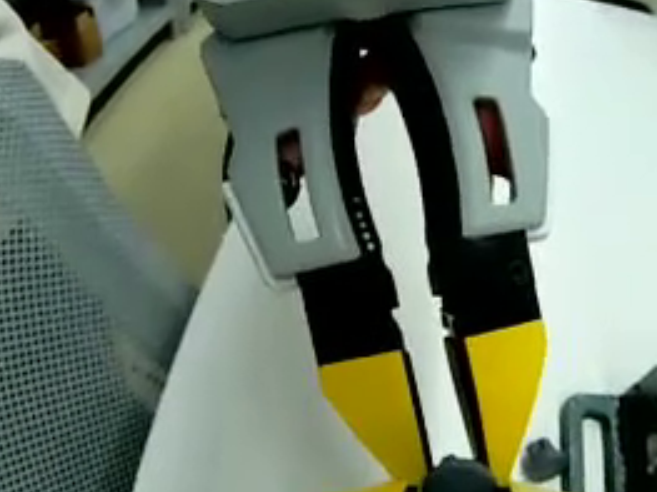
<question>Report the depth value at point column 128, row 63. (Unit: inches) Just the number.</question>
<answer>75.1</answer>
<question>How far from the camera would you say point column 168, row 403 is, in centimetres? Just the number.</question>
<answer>23.6</answer>
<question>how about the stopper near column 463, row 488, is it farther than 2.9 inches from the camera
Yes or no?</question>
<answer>yes</answer>
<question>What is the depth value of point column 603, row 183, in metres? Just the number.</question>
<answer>0.314</answer>
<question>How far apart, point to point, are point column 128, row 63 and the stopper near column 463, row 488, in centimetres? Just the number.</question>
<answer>212.0</answer>
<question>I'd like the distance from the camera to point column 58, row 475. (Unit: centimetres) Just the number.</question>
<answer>20.6</answer>
